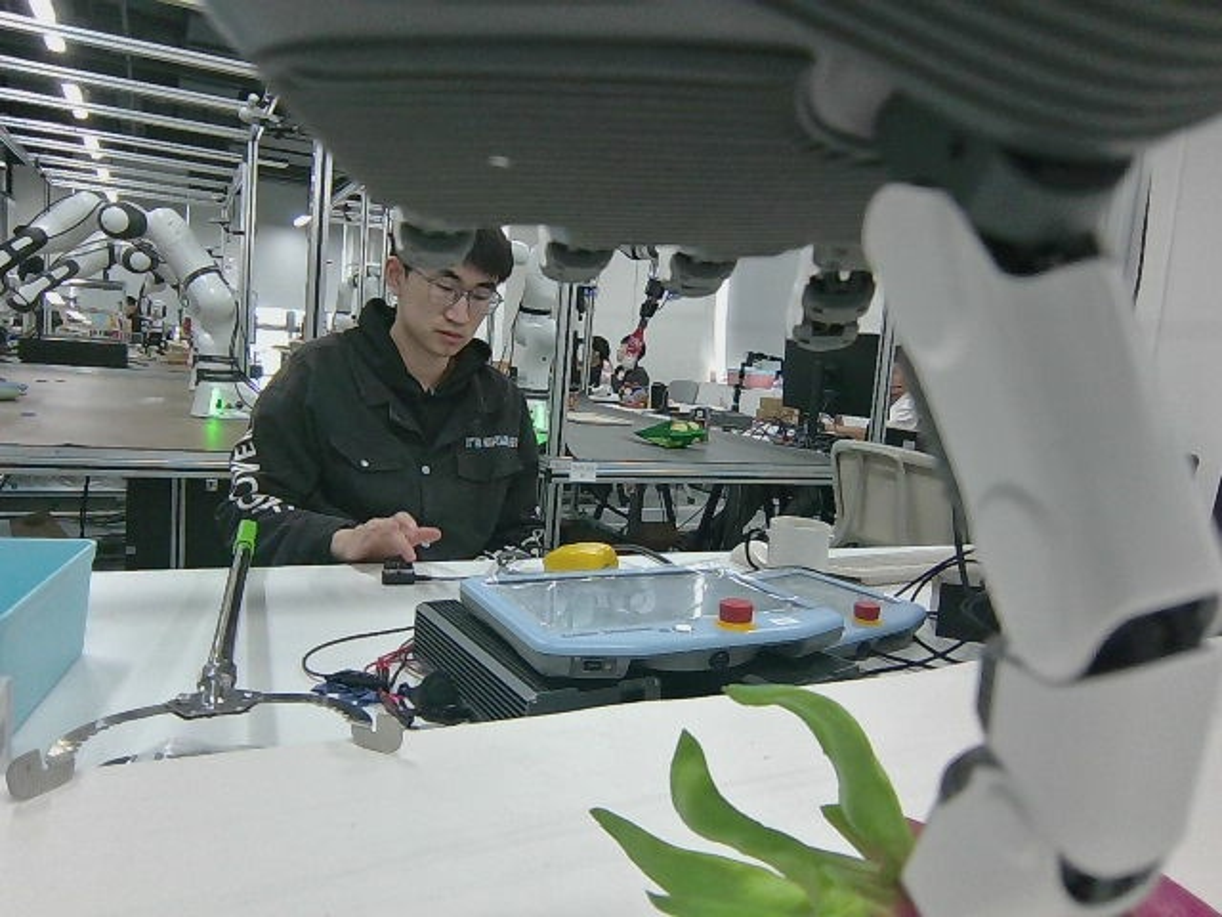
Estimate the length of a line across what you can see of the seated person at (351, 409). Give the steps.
Real size ~ 46.4 cm
Endpoints: (248, 423), (517, 389)
Size in the image = sqrt((517 - 248)**2 + (423 - 389)**2) = 271 px
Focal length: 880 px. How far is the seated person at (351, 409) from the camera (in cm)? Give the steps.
Depth = focal length * real size / size in the image = 880 * 46.4 / 271 = 150.7 cm
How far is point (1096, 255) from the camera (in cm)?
7.6
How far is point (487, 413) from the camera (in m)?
1.573
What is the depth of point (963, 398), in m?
0.084
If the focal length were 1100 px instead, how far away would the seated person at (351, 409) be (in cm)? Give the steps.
Depth = focal length * real size / size in the image = 1100 * 46.4 / 271 = 188.3 cm
